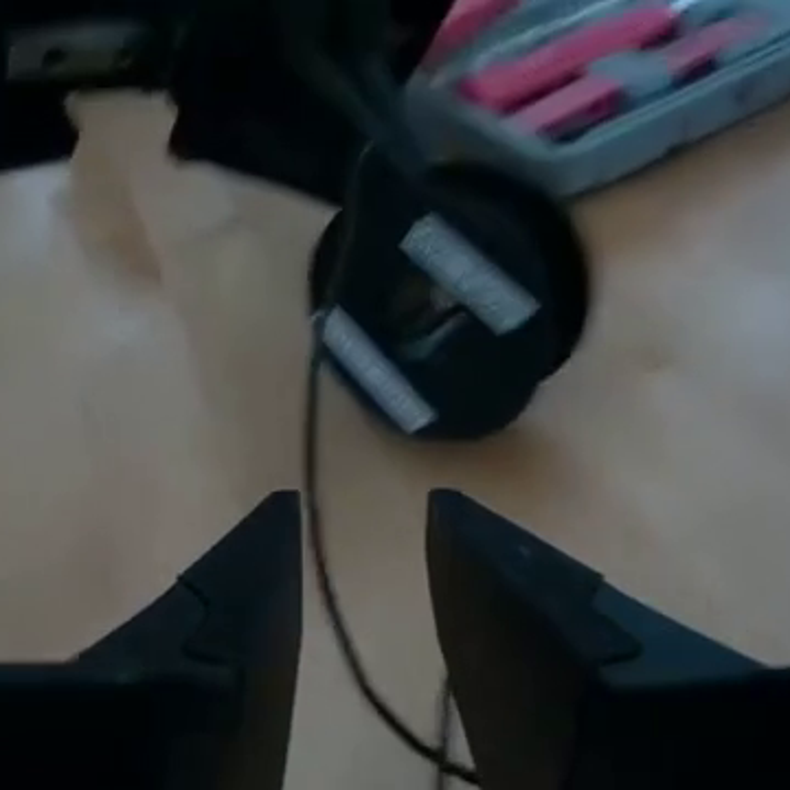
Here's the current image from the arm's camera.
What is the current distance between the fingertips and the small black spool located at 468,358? 7.8 cm
